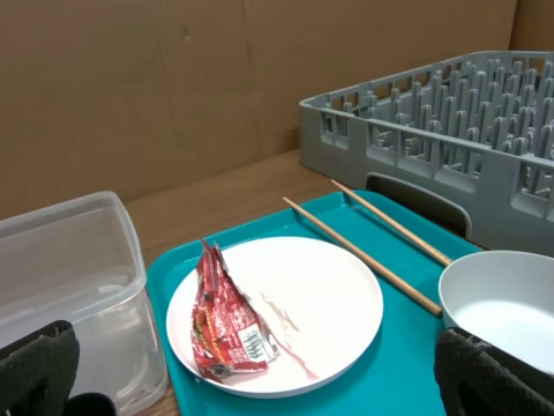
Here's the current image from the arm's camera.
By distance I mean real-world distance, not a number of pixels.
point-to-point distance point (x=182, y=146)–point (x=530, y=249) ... 48.4 centimeters
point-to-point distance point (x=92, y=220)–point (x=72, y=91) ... 24.2 centimeters
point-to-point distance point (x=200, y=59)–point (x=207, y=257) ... 35.4 centimeters
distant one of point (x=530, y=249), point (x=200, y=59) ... Point (x=200, y=59)
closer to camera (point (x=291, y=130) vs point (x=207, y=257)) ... Point (x=207, y=257)
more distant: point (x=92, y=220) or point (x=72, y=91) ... Point (x=72, y=91)
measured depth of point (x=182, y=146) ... 60.7 centimeters
